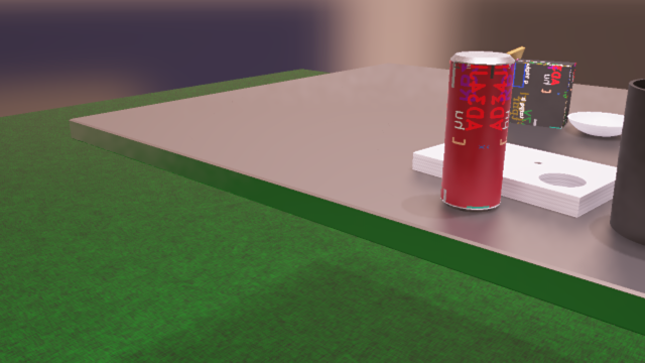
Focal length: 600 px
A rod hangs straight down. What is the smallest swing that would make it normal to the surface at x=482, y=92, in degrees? 90
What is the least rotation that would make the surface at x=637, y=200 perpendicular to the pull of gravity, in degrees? 88
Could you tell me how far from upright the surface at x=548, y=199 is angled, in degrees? 0
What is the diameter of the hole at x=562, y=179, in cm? 4
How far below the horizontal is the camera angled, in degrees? 19
